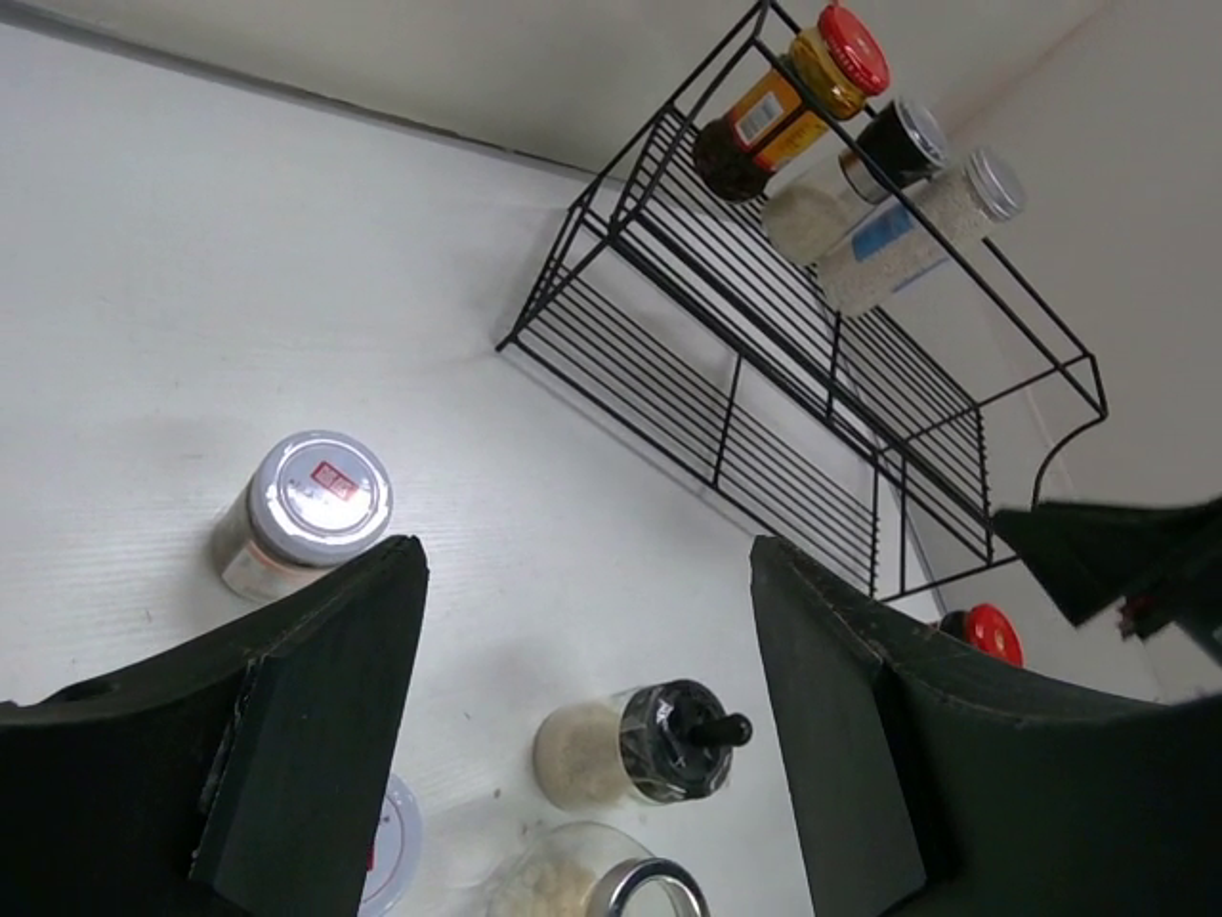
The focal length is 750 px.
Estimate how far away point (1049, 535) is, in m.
0.414
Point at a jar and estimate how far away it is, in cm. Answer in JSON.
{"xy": [316, 501], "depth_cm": 32.9}
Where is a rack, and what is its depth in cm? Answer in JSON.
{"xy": [659, 392], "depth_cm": 65.3}
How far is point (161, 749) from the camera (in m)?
0.061
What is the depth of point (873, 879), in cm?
8.3
